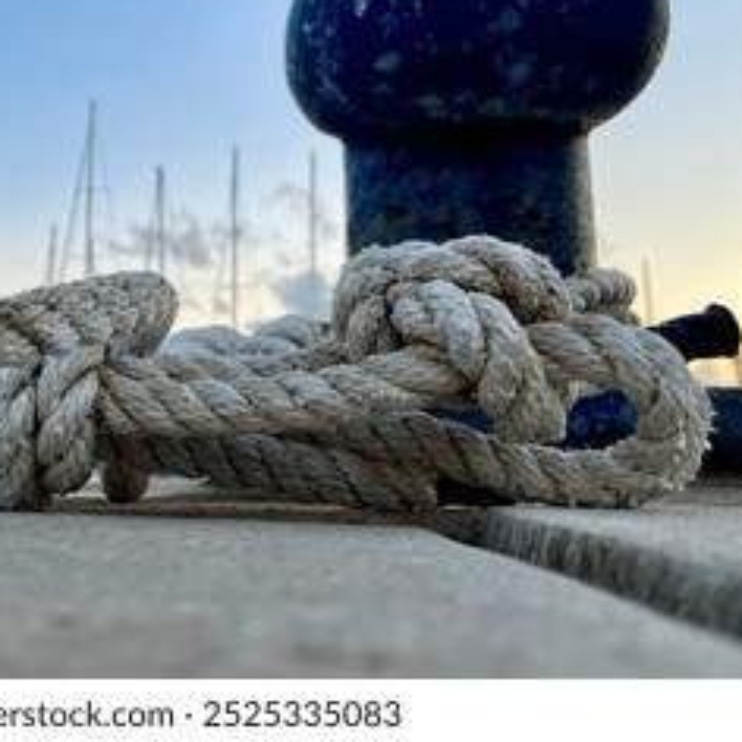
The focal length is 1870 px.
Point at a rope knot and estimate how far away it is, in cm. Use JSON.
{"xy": [463, 322], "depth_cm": 79.6}
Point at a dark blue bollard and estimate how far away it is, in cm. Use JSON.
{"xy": [514, 124], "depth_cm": 105.3}
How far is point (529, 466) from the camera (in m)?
0.808
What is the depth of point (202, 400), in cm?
81.3
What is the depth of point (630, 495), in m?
0.800
